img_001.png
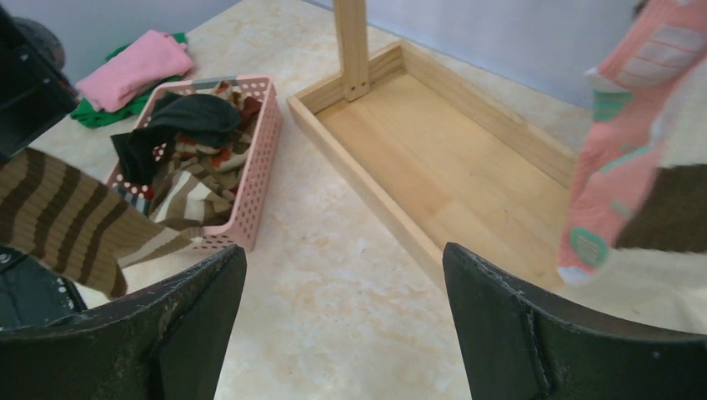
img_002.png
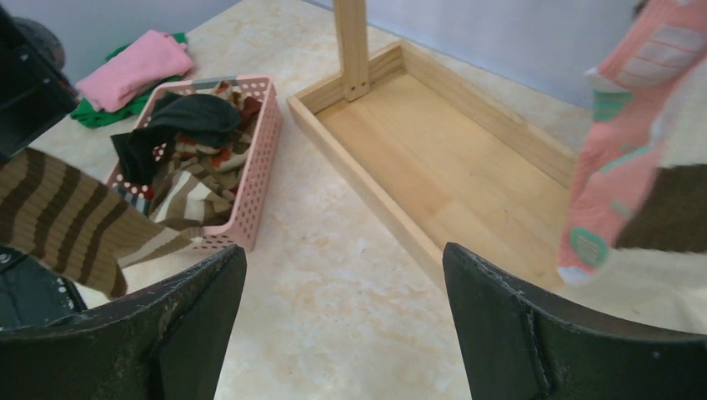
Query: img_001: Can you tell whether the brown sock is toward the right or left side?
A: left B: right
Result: A
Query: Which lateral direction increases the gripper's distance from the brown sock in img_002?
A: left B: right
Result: B
